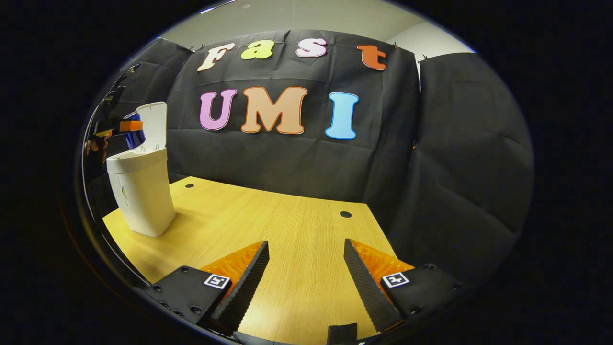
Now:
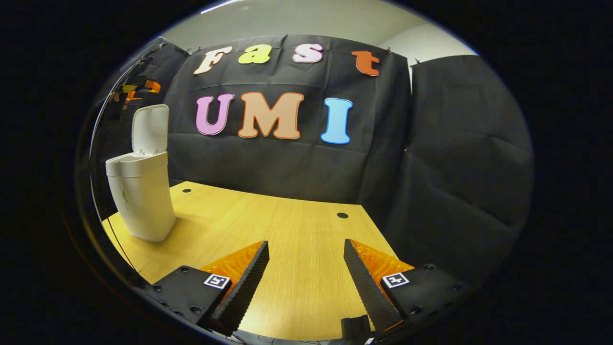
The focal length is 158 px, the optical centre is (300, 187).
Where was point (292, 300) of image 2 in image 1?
[283, 302]
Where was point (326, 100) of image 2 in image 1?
[331, 95]
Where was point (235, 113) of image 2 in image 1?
[238, 108]
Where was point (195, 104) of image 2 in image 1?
[198, 100]
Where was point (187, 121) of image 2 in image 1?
[191, 117]
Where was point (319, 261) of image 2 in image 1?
[316, 262]
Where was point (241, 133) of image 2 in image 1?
[244, 128]
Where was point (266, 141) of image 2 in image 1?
[269, 136]
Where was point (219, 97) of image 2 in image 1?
[222, 93]
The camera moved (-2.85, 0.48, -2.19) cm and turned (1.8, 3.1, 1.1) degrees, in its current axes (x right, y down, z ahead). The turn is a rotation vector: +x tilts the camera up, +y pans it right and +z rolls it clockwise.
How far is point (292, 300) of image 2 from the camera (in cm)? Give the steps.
In image 1: (283, 302)
Lens distortion: too large to triangulate
Estimated depth ≈ 26.5 cm
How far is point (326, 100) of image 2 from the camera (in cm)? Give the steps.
In image 1: (331, 95)
Lens distortion: too large to triangulate
Estimated depth ≈ 70.8 cm
